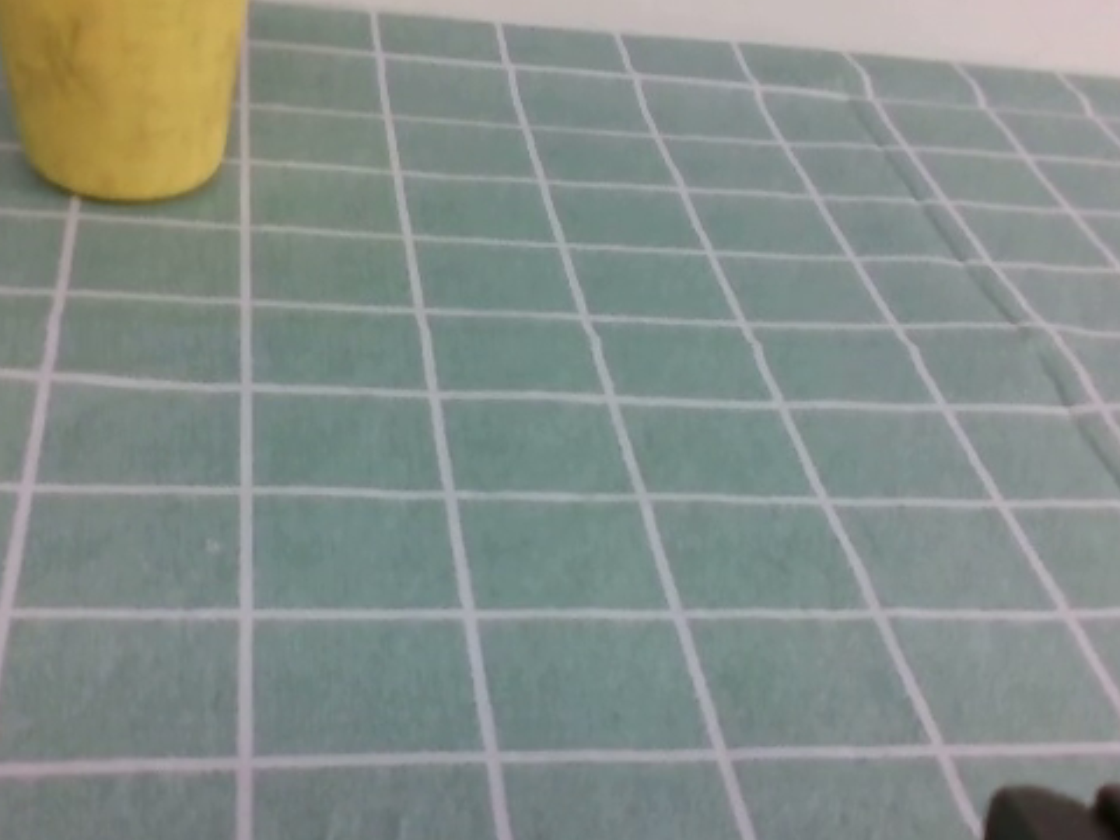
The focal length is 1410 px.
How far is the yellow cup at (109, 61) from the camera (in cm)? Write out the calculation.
Real size ≈ 6.5 cm
Opposite edges: (3, 61), (236, 61)
Apparent size = 236 − 3 = 233 px
Depth = focal length × real size ÷ apparent size = 1410 × 6.5 ÷ 233 = 39.3 cm
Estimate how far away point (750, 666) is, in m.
0.32
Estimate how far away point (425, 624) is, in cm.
31.5
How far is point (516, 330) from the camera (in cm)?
41.2
